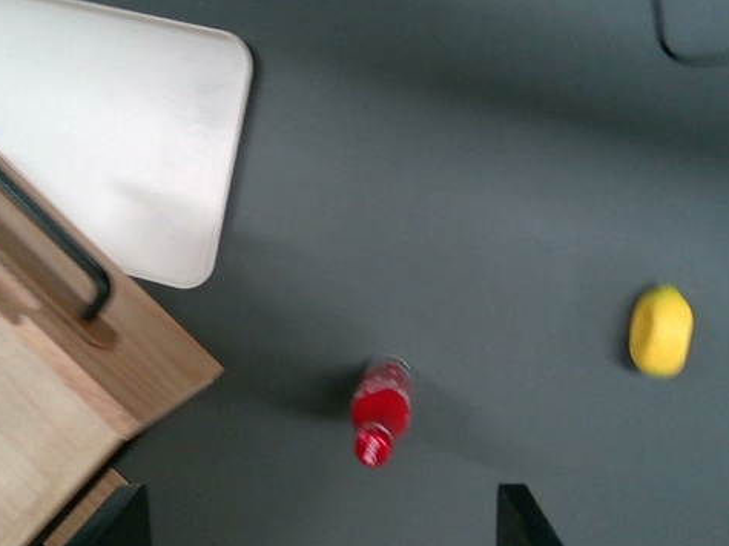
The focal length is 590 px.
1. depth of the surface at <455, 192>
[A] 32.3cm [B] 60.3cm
[B] 60.3cm
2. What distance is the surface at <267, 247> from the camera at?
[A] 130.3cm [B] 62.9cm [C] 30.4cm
[B] 62.9cm
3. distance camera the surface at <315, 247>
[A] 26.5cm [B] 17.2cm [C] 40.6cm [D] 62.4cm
[D] 62.4cm
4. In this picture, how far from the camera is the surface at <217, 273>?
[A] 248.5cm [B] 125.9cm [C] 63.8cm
[C] 63.8cm
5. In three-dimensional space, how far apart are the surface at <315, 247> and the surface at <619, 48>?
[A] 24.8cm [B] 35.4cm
[B] 35.4cm
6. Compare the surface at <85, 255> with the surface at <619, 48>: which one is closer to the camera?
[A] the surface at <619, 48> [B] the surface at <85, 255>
[B] the surface at <85, 255>
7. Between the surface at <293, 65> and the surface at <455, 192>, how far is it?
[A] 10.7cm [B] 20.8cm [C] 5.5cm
[B] 20.8cm
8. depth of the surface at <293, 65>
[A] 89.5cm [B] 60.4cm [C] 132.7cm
[B] 60.4cm
